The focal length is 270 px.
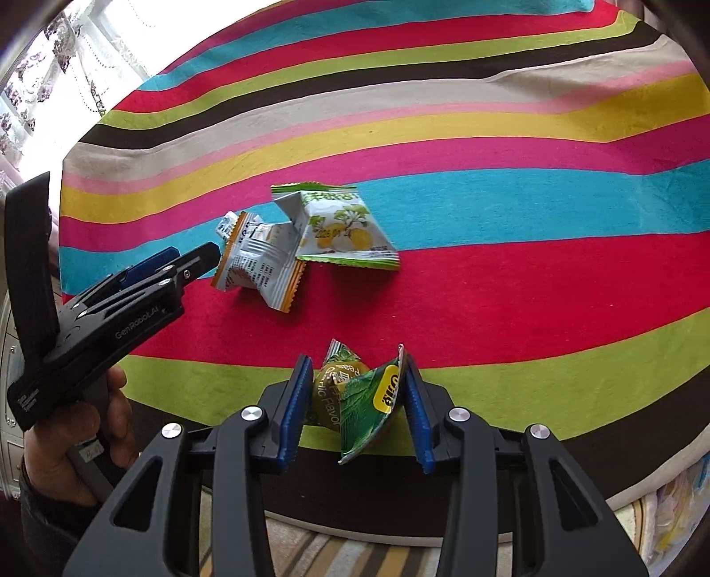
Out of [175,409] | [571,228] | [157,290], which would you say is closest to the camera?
[157,290]

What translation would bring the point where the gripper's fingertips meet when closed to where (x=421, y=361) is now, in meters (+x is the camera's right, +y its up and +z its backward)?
(0.031, 0.003, -0.001)

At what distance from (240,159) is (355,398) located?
0.900ft

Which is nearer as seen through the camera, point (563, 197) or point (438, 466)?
point (438, 466)

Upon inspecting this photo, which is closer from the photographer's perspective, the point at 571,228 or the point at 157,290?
the point at 157,290

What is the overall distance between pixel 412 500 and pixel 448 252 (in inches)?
5.30

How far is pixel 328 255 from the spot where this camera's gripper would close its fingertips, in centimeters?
5.9

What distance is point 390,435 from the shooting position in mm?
119

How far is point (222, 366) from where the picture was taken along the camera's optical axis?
6.34 inches

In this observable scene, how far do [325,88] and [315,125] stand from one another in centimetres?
8.0

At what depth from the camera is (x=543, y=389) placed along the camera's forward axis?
10.6 cm

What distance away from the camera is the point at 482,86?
21.5 cm

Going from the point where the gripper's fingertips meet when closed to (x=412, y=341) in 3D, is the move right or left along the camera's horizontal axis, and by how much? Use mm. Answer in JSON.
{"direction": "right", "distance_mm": 27}

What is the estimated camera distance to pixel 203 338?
0.175 meters

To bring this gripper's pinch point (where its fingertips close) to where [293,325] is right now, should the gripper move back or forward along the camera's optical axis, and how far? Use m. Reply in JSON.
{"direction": "forward", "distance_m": 0.029}

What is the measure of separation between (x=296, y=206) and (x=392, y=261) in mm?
64

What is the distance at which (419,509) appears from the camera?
0.098m

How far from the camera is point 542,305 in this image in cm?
12.2

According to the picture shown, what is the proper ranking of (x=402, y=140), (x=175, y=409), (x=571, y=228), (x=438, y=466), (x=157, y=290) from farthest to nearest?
(x=402, y=140)
(x=175, y=409)
(x=571, y=228)
(x=157, y=290)
(x=438, y=466)

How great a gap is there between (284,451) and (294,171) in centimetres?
22.2

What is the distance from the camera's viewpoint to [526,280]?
0.426 feet

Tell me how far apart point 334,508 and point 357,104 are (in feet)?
1.119

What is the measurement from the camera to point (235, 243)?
0.531 ft

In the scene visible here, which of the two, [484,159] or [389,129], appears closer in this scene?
[484,159]

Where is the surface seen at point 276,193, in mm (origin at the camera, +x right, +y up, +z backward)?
(-47, 60, -149)

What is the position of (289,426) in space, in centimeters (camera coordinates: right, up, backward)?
(-2.0, -4.0, -7.5)

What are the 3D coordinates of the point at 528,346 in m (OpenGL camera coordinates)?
(0.087, -0.026, -0.116)
